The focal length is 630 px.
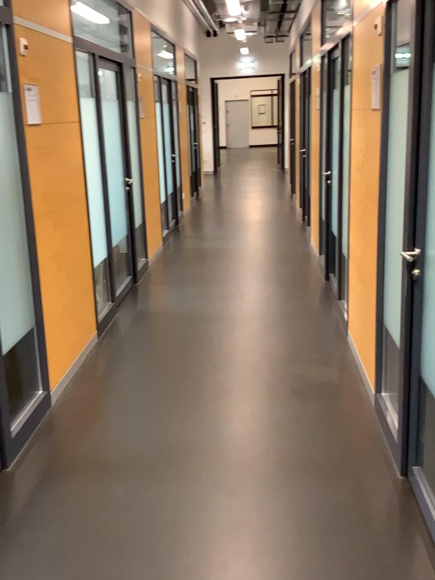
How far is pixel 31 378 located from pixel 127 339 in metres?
1.19

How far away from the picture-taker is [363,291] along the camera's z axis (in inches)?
135

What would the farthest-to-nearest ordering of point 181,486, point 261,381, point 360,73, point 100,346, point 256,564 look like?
1. point 100,346
2. point 261,381
3. point 360,73
4. point 181,486
5. point 256,564

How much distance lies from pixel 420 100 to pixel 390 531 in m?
1.64

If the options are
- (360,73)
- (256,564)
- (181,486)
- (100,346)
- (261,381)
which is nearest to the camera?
(256,564)

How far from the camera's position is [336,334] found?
460 cm

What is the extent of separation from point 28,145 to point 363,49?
6.04 ft

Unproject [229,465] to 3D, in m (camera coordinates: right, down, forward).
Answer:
(0.05, 0.81, 2.98)

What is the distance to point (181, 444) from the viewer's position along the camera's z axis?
3178 mm

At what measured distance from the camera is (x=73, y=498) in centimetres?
275

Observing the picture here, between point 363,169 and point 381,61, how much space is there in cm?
57

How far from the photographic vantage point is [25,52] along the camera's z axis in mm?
3359

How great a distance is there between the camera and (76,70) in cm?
442

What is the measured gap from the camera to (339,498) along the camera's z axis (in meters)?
2.72

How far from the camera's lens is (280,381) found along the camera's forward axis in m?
3.85

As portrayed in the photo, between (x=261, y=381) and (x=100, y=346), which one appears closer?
(x=261, y=381)

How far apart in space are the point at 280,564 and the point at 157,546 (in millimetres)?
461

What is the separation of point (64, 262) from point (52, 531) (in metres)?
1.86

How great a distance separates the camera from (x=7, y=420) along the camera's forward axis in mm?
3157

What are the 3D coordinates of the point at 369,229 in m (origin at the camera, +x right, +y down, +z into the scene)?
(0.78, -0.31, 3.29)

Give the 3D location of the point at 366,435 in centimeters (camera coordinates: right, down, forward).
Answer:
(73, 71, 321)

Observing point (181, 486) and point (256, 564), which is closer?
point (256, 564)
